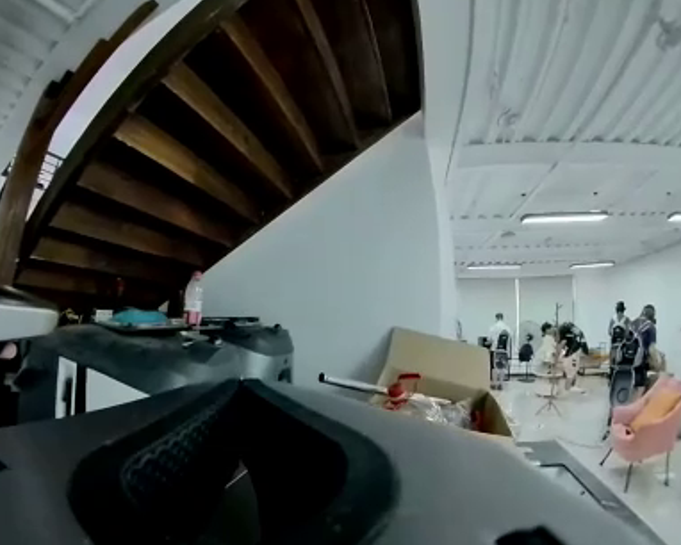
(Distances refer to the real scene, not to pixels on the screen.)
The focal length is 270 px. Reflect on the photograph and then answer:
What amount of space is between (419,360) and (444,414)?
45.1cm

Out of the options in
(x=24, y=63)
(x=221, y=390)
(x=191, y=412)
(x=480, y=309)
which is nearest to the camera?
(x=191, y=412)

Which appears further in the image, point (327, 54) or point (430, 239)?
point (430, 239)

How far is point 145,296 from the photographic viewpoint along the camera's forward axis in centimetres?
164.8

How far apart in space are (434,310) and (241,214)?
1.31 meters

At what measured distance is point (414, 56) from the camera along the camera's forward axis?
1.27m

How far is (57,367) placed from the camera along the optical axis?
40.8cm

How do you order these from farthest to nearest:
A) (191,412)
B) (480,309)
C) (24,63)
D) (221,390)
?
(480,309)
(24,63)
(221,390)
(191,412)

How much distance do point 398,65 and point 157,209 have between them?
1563 mm

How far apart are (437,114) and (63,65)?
2.19 m

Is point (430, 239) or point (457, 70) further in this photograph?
point (430, 239)

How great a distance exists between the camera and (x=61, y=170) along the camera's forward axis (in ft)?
2.10

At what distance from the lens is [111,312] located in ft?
2.46

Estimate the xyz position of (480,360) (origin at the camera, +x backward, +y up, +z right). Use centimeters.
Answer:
(-150.0, -48.1, 78.7)

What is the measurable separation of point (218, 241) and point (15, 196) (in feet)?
4.06

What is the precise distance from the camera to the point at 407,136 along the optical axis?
1.75 m

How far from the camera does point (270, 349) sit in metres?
1.24

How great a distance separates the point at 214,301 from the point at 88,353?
1.42 metres

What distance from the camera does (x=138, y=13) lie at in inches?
22.50

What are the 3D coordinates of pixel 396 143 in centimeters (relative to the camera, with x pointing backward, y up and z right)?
(-175.3, 84.7, 41.4)

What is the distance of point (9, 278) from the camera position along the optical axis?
2.035 ft

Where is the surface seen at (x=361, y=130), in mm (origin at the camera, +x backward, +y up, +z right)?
(-1693, 924, 179)

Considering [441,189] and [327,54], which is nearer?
[327,54]
